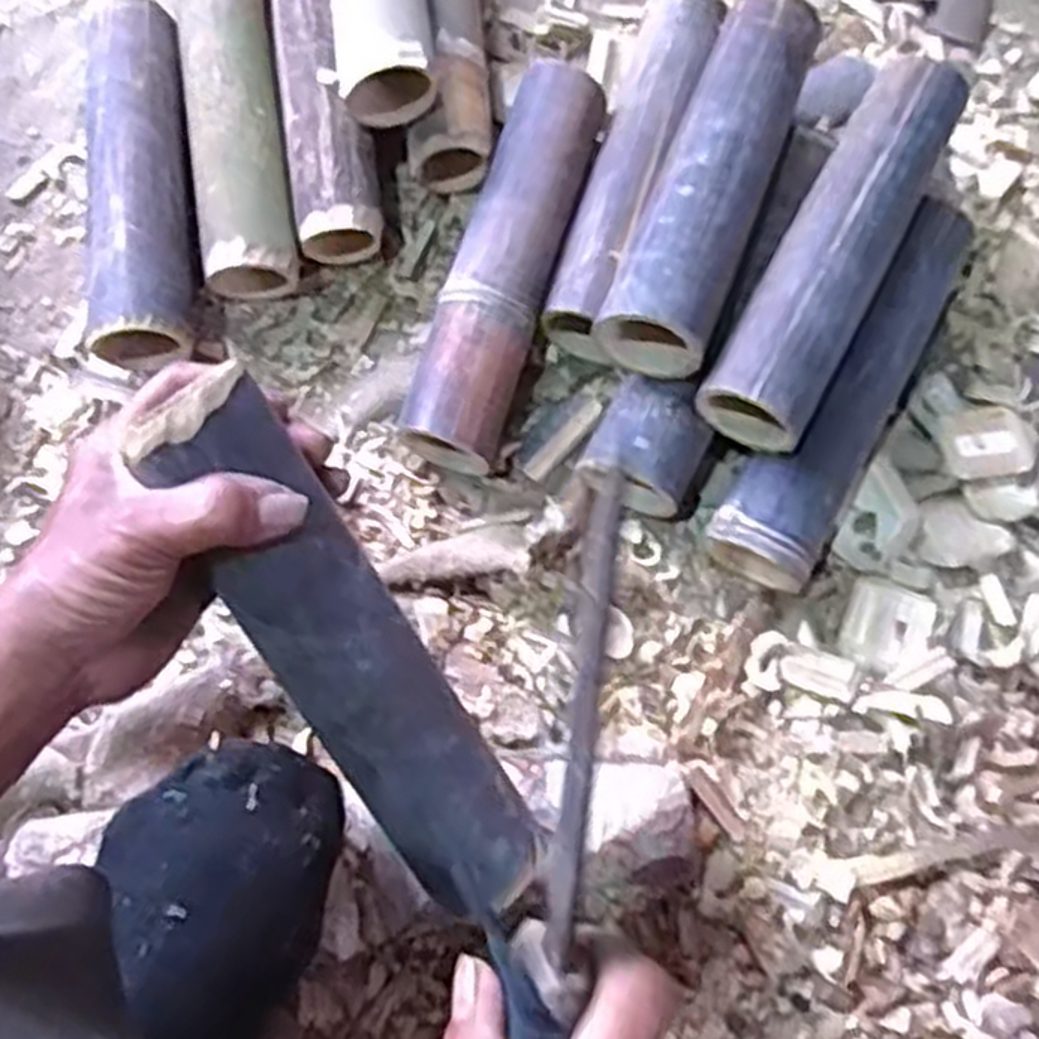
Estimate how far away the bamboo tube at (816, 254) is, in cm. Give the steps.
Opposite edges: (944, 61), (736, 442)
True size ~ 24.9 cm
Size in the image = sqrt((944 - 736)**2 + (442 - 61)**2) = 434 px
Focal length ~ 1080 px
Distance from the camera = focal length * true size / size in the image = 1080 * 24.9 / 434 = 62.0 cm
